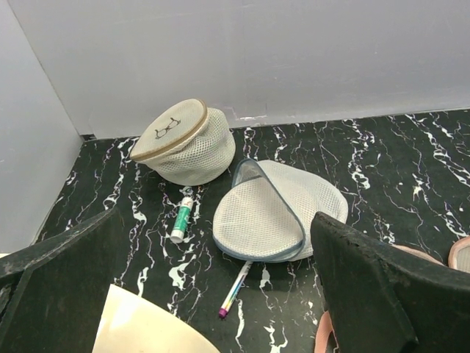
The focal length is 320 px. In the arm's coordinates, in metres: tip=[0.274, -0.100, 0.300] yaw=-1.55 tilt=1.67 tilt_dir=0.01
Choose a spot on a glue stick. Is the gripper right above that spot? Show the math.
Glue stick: at (186, 202)
Spot straight below the gripper: below the picture
Offset right in the picture ≈ -0.088 m
Offset up in the picture ≈ 0.264 m
Picture right, in the arm's axes = (cos(yaw), sin(yaw)) = (cos(-1.55), sin(-1.55)) = (0.021, -1.000)
Picture up, in the arm's axes = (-sin(yaw), cos(yaw)) = (1.000, 0.021)
Move = offset right × picture right + offset up × picture up = -0.088 × (0.021, -1.000) + 0.264 × (1.000, 0.021) = (0.262, 0.094) m
New position = tip + move = (0.274, -0.100) + (0.262, 0.094) = (0.536, -0.006) m
Length of the move = √(0.262² + 0.094²) = 0.278 m
Lined up (within 0.02 m)? 0.278 ≥ 0.02, so no
